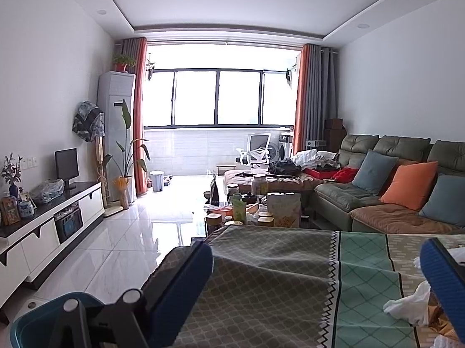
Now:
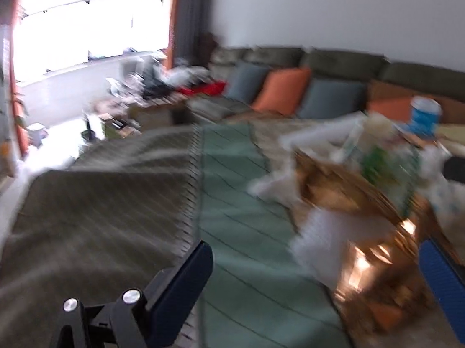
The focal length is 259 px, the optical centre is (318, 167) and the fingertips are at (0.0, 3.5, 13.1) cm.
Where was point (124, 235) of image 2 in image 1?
[266, 329]
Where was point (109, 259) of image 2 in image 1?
[251, 347]
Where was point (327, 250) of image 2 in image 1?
out of view
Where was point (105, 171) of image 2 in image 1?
[248, 264]
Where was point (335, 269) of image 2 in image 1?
out of view
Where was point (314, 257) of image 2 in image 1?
out of view
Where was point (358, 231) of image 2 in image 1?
out of view
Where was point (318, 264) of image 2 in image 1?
out of view
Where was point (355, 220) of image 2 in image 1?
out of view
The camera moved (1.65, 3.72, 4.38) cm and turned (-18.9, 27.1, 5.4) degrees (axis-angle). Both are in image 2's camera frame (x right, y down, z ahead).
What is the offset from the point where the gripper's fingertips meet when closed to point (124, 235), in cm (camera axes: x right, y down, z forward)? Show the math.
In image 1: (266, 329)
Lens distortion: too large to triangulate
Depth ~ 14.5 cm
Right of the camera ~ -14.3 cm
Down from the camera ~ 5.0 cm
Offset = (right, down, depth) - fingertips = (-14.3, 5.0, 14.5) - (0.0, 3.5, 13.1) = (-14.3, 1.5, 1.4) cm
Between the fingers? no
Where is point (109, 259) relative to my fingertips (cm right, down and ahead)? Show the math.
In image 1: (251, 347)
Lens distortion: too large to triangulate
Depth ~ 11.9 cm
Right of the camera ~ -13.8 cm
Down from the camera ~ 6.1 cm
Offset = (right, down, depth) - fingertips = (-13.8, 6.1, 11.9) - (0.0, 3.5, 13.1) = (-13.8, 2.6, -1.2) cm
Between the fingers? no
